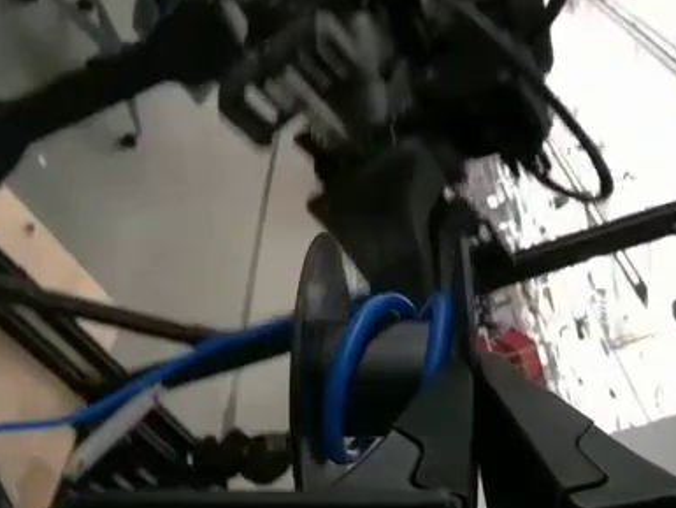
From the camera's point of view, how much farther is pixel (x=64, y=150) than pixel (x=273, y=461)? Along the optical axis, pixel (x=64, y=150) lies beyond pixel (x=273, y=461) by 155.6 centimetres.
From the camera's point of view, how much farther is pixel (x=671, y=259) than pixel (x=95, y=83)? Along the optical axis, pixel (x=671, y=259) lies beyond pixel (x=95, y=83) by 375.0 centimetres.
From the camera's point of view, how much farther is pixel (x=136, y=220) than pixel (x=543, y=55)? Along the optical axis, pixel (x=136, y=220) lies beyond pixel (x=543, y=55) by 250.6 centimetres.
